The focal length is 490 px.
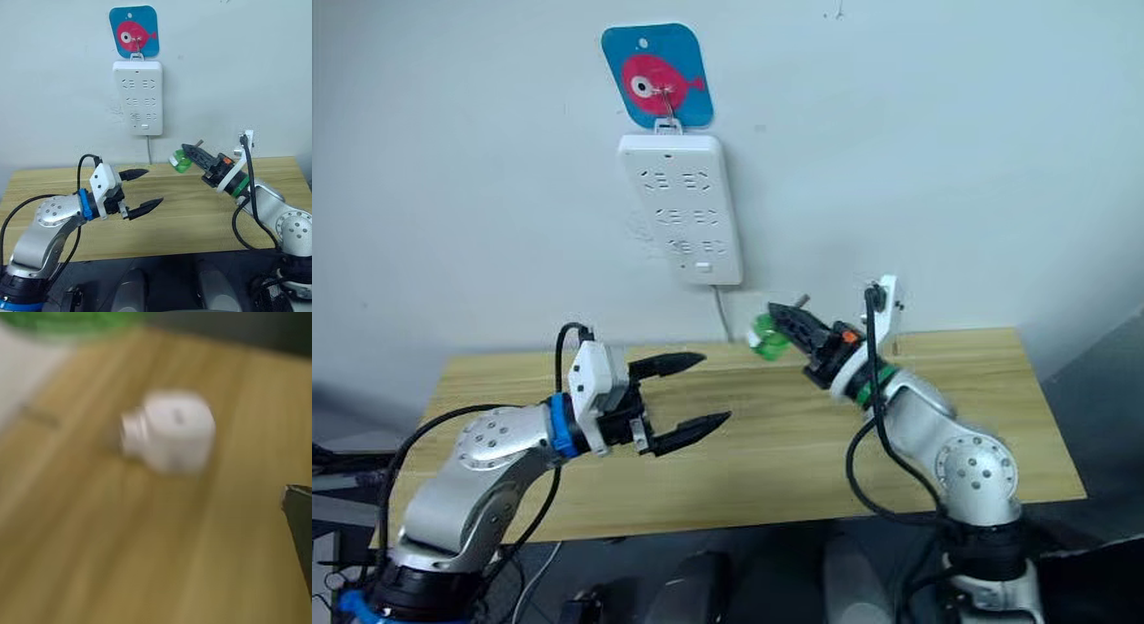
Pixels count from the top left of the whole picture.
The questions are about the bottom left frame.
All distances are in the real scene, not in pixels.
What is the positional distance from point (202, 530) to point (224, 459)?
91mm

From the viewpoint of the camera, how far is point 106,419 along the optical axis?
0.479 metres

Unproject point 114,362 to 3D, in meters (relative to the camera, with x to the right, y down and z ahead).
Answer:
(-0.048, -0.122, 0.564)

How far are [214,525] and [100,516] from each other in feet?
0.292

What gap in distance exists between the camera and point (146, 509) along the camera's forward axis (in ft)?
1.303

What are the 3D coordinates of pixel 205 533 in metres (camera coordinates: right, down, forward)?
(0.036, 0.049, 0.388)

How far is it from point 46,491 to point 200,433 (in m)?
0.136

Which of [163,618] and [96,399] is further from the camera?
[96,399]

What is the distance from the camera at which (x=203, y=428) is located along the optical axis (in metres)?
0.419

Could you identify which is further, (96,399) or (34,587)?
(96,399)

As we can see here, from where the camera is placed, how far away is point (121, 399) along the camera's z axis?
50.7cm

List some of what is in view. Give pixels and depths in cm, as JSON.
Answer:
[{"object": "heater", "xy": [170, 431], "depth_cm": 41.3}]

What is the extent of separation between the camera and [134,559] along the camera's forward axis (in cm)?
35.8

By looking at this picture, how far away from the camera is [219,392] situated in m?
0.540

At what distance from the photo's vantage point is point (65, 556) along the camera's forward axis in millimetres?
351

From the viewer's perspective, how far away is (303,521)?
0.103m

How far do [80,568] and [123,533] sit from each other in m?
0.046
